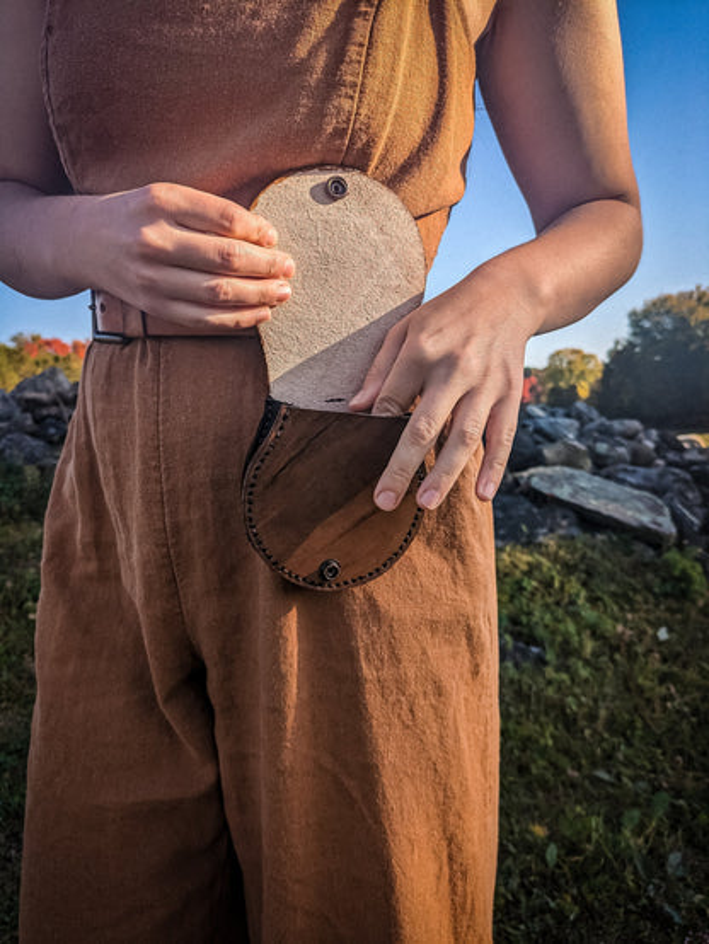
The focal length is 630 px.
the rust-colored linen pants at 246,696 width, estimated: 34.1cm
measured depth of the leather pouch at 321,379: 40.0cm
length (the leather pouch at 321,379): 25.9cm
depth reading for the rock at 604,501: 243.3cm
